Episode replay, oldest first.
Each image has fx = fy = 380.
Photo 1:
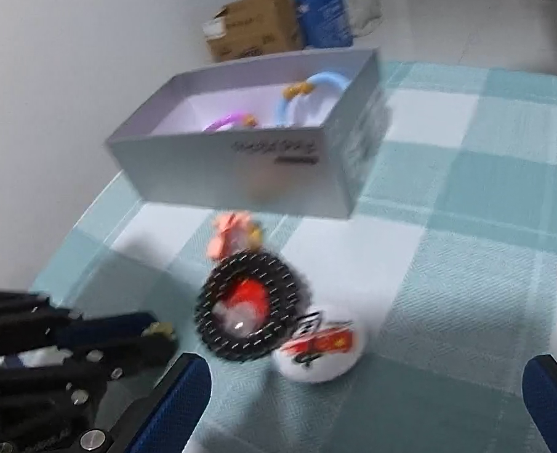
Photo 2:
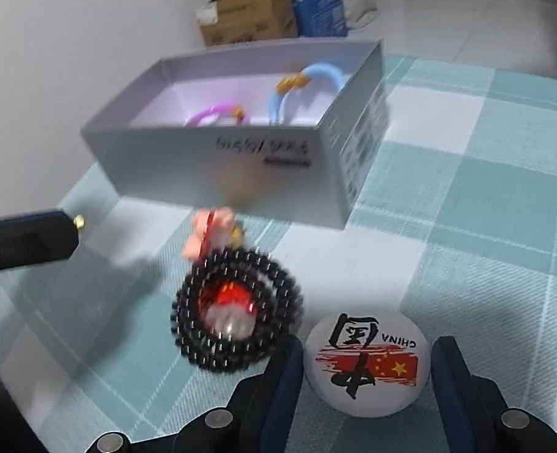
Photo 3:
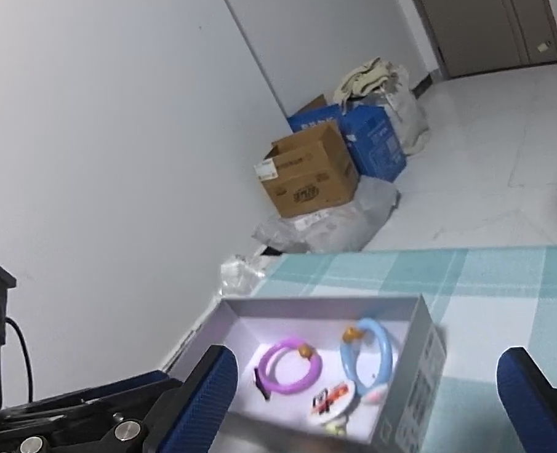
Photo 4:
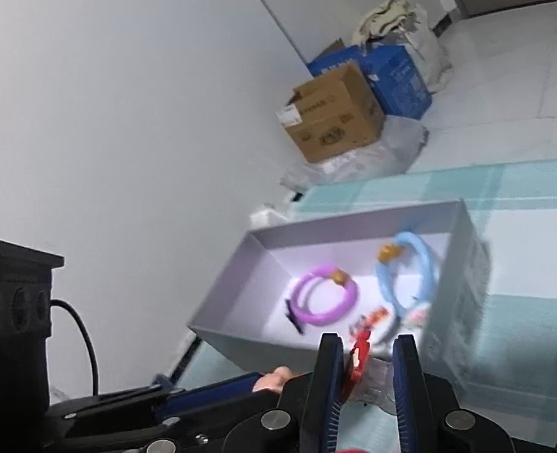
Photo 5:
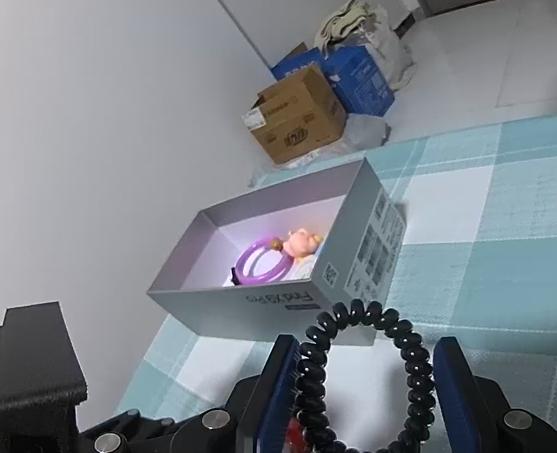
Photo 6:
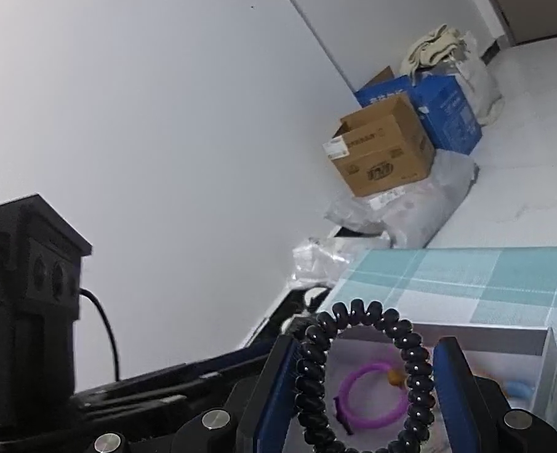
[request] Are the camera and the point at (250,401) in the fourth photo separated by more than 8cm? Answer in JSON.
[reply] {"value": true}
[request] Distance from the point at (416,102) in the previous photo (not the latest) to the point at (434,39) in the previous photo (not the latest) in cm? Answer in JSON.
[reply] {"value_cm": 73.2}
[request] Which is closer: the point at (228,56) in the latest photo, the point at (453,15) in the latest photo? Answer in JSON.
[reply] {"value": "point at (228,56) in the latest photo"}
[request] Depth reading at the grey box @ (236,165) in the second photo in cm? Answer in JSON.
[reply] {"value_cm": 18.6}
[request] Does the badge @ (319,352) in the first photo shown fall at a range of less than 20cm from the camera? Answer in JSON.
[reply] {"value": true}
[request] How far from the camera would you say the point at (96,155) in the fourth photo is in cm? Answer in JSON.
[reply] {"value_cm": 90.9}
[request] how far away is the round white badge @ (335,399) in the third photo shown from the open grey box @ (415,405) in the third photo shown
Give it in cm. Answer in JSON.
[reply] {"value_cm": 6.5}
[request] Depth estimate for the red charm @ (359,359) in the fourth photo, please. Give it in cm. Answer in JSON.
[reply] {"value_cm": 11.3}
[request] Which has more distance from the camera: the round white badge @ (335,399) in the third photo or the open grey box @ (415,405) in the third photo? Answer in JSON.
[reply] {"value": "round white badge"}
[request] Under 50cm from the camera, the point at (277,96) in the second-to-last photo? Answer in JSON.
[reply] {"value": false}
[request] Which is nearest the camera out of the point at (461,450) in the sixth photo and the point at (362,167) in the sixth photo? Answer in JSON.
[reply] {"value": "point at (461,450) in the sixth photo"}
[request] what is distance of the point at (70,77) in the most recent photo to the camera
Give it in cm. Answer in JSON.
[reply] {"value_cm": 81.7}
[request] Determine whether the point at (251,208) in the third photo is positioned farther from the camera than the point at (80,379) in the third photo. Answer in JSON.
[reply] {"value": true}
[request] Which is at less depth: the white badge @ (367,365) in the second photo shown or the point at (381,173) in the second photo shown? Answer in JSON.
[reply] {"value": "white badge @ (367,365) in the second photo shown"}
